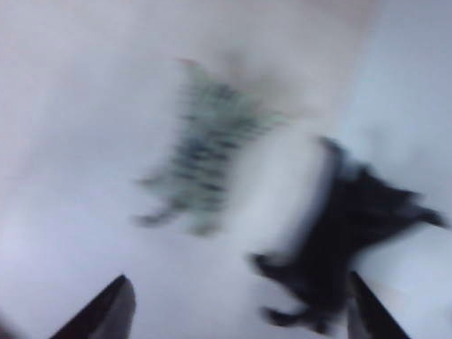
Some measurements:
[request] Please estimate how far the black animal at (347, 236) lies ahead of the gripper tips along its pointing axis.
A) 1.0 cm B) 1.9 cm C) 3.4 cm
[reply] C
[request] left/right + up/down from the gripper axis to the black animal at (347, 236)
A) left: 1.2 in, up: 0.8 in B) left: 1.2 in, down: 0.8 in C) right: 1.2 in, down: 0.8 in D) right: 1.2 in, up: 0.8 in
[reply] C
